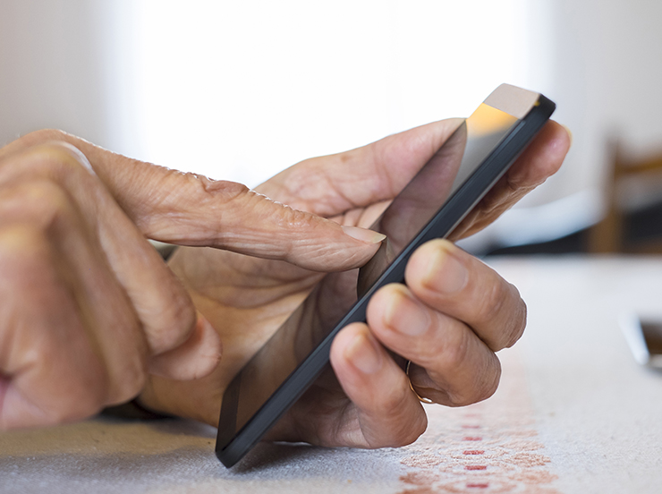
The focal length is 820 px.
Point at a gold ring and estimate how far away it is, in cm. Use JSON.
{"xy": [414, 390], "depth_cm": 24.9}
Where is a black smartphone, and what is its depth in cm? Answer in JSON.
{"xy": [387, 267], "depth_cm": 21.3}
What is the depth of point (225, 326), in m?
0.29
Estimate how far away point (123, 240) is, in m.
0.20
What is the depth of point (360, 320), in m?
0.21
